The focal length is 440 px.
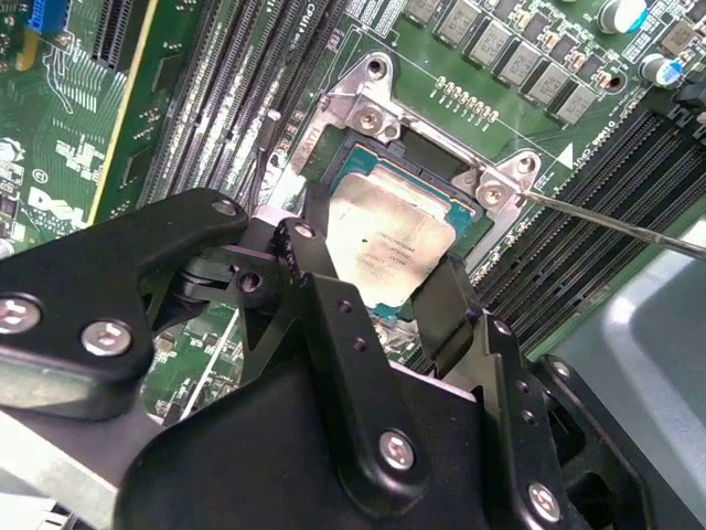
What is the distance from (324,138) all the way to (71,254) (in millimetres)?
84

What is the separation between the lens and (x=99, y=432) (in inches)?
2.36

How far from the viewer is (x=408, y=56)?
0.411 feet

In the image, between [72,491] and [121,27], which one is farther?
[121,27]

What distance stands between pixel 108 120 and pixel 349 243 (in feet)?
0.286

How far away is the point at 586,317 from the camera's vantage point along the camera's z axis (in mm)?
170

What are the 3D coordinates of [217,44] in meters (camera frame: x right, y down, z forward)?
(-0.038, -0.062, 0.124)

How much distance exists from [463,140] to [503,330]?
0.060 metres

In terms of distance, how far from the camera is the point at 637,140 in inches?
5.20

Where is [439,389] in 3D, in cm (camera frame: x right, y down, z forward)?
(1.9, 2.7, 9.3)

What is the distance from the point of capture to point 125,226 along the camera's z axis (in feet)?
0.280

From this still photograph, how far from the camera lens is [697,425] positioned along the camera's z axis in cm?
12.2

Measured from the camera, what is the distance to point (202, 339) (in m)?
0.187

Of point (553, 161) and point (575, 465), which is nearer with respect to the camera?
point (575, 465)

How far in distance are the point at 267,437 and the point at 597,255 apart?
13.7 cm

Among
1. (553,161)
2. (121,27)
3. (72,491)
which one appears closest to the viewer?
(72,491)

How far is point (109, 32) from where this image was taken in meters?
0.117

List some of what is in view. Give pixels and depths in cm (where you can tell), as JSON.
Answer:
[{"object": "cpu", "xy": [386, 246], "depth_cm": 15.0}, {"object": "thin lever wire", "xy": [618, 224]}, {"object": "open socket", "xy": [441, 166], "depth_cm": 14.1}]
